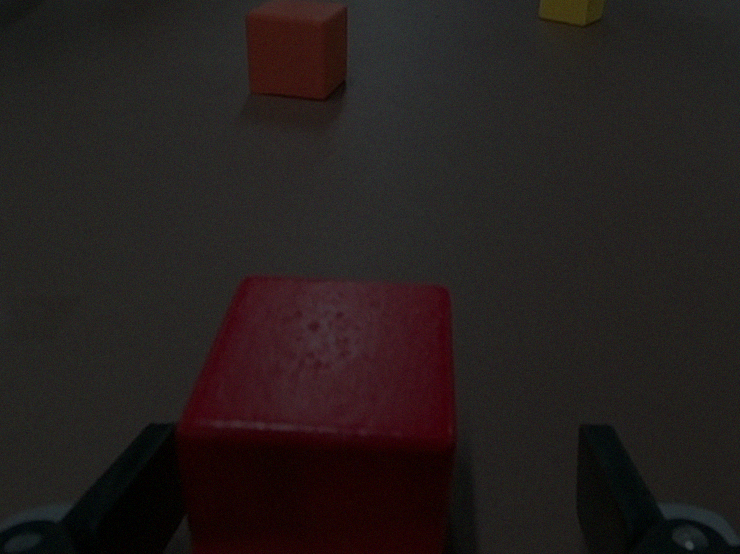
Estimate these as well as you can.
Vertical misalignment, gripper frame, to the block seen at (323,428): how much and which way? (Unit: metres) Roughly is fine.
up: 0.02 m
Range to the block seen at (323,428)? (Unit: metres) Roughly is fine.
0.12 m
